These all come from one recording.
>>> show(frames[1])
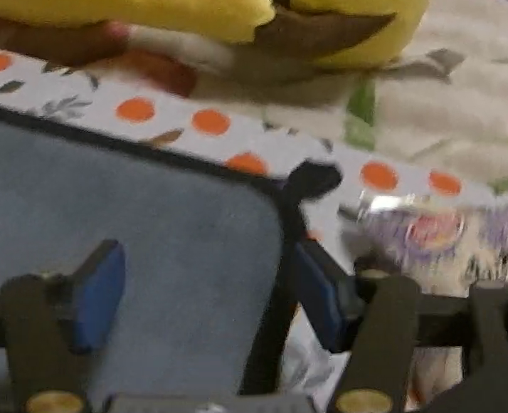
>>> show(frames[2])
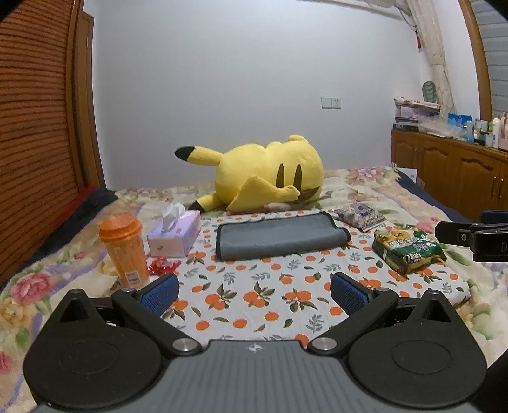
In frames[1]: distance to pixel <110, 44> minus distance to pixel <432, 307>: 261 mm
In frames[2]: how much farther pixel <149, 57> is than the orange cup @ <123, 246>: 1069 mm
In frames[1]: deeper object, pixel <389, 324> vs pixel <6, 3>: pixel <6, 3>
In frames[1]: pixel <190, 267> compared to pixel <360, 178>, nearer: pixel <190, 267>
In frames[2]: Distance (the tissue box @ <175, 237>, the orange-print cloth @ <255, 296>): 225 mm
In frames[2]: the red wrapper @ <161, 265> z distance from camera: 462 mm
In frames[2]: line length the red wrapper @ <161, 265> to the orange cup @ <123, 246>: 122 mm
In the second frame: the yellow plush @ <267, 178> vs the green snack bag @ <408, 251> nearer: the green snack bag
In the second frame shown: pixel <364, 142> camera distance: 1816 mm
